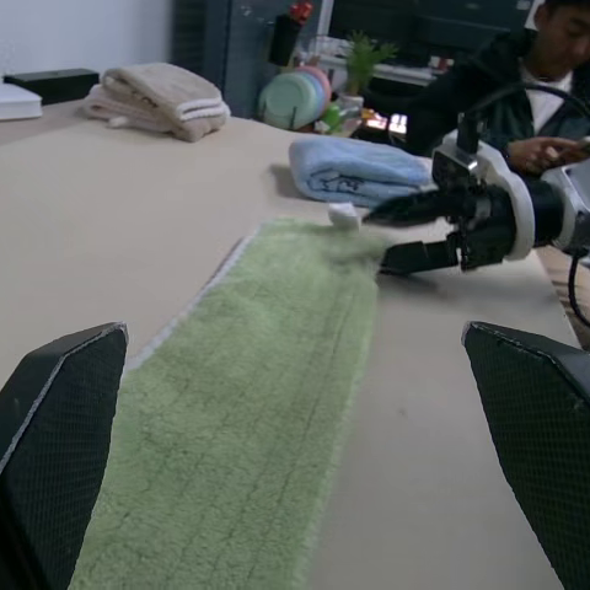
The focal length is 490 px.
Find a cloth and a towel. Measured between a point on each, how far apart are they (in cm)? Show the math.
Cloth: at (358, 172), depth: about 52.7 cm
Towel: at (181, 98), depth: about 65.2 cm
Difference in the image plane: about 24.8 cm
Depth difference = 65.2 - 52.7 = 12.5 cm
Total distance = sqrt(difference in the image plane^2 + depth difference^2) = sqrt(24.8^2 + 12.5^2) = 27.8 cm
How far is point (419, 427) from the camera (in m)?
0.24
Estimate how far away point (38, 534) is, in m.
0.06
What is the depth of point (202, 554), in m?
0.17
